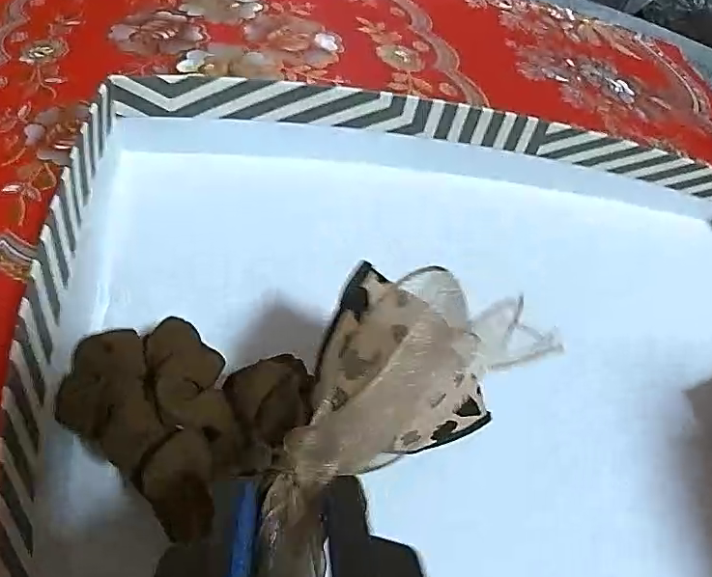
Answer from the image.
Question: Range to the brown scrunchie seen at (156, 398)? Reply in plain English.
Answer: The brown scrunchie seen at (156, 398) sits about 13.7 centimetres away.

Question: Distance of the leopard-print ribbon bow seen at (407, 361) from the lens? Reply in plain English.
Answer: The camera is 14.4 centimetres from the leopard-print ribbon bow seen at (407, 361).

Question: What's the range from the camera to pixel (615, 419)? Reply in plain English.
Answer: I'd say 19.5 centimetres.

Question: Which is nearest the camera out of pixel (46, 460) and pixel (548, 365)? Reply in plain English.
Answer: The nearer one is pixel (46, 460).

